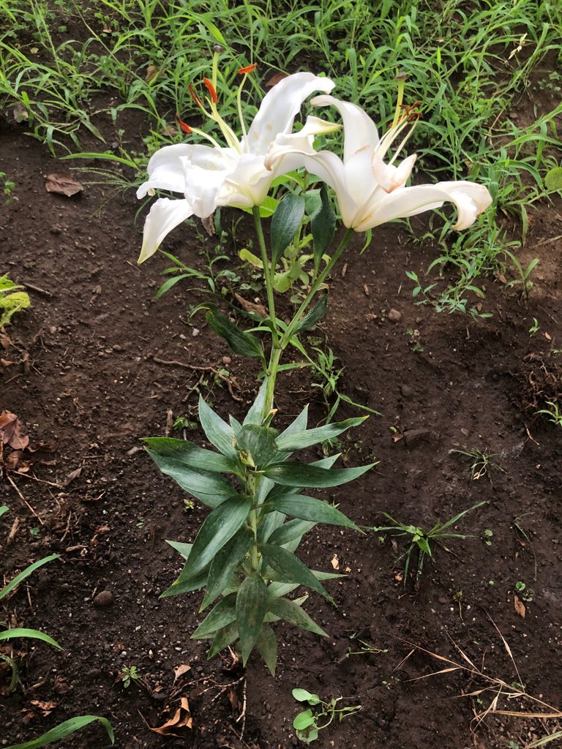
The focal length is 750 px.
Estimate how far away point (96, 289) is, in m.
1.14
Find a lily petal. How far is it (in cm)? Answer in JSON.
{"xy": [426, 200], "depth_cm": 61.1}
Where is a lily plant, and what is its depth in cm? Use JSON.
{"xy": [255, 448], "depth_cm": 66.0}
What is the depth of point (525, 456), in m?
1.14
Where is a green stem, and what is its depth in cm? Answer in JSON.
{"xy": [315, 288], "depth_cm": 65.9}
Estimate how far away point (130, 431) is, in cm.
105.2
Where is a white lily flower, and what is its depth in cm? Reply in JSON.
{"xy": [376, 177], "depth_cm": 59.1}
